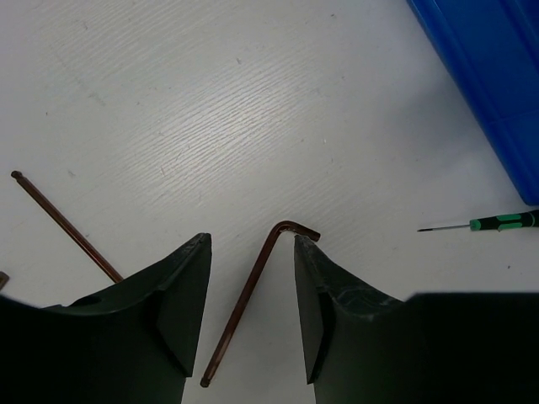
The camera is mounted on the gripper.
In this image, should the gripper shift left or right to narrow the gap between itself and the thin hex key @ (x=285, y=226)?
=> Right
Which side of the image would the thin hex key @ (x=285, y=226) move toward on its way to the stubby green-handled screwdriver @ (x=528, y=219), the left or the right?
=> Right
